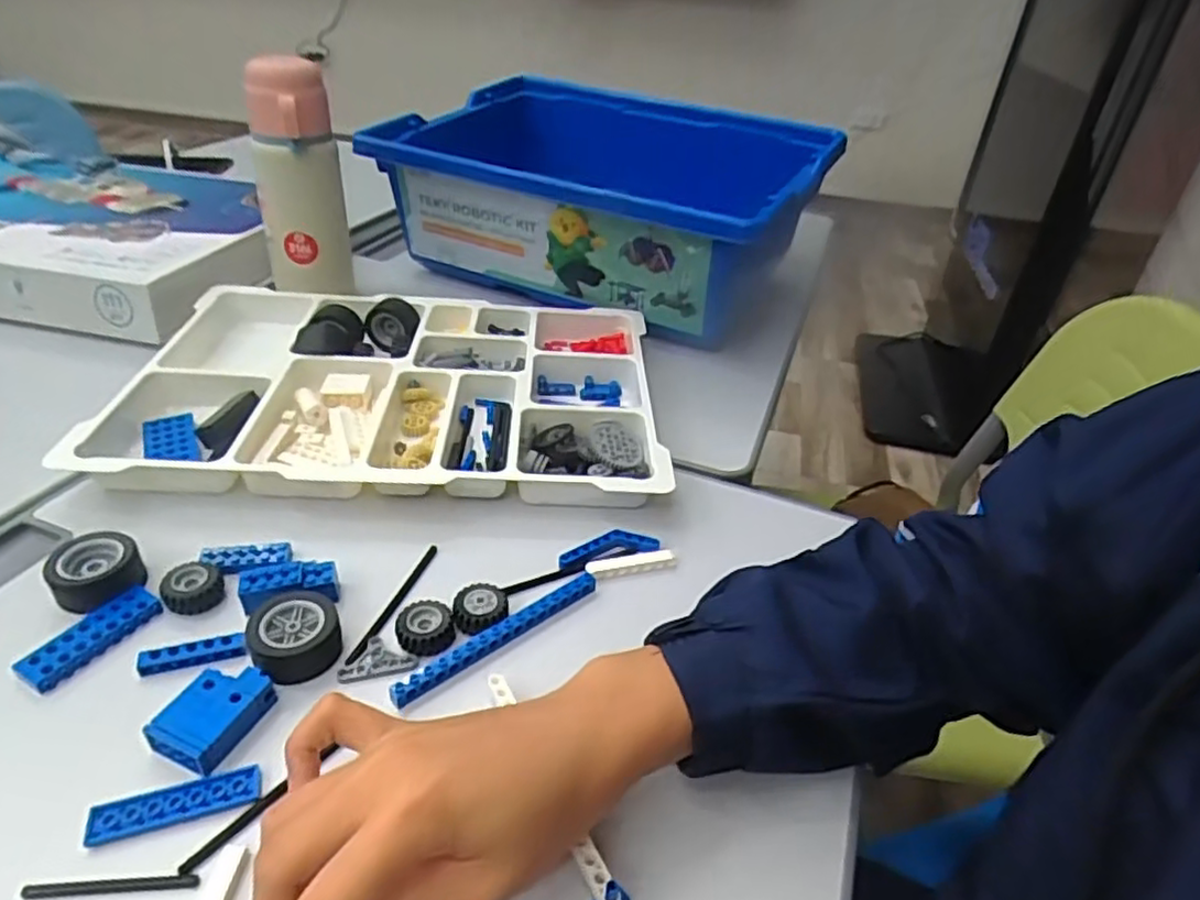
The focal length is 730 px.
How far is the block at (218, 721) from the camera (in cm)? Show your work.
Edge pixels: (167, 759), (257, 668)
Physical size ≈ 5.8 cm
Size in the image = √((257 - 167)² + (759 - 668)²) = 128 px
Distance = focal length · physical size / size in the image = 730 · 5.8 / 128 = 33.1 cm
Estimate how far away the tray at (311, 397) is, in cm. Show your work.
Edge pixels: (44, 458), (676, 478)
Physical size ≈ 48.6 cm
Size in the image = √((676 - 44)² + (478 - 458)²) = 632 px
Distance = focal length · physical size / size in the image = 730 · 48.6 / 632 = 56.1 cm
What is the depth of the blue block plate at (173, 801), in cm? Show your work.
Edge pixels: (84, 830), (261, 781)
Physical size ≈ 7.7 cm
Size in the image = √((261 - 84)² + (830 - 781)²) = 184 px
Distance = focal length · physical size / size in the image = 730 · 7.7 / 184 = 30.5 cm
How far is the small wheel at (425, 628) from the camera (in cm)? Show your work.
Edge pixels: (394, 629), (456, 629)
Physical size ≈ 3.2 cm
Size in the image = 456 - 394 = 62 px
Distance = focal length · physical size / size in the image = 730 · 3.2 / 62 = 37.7 cm
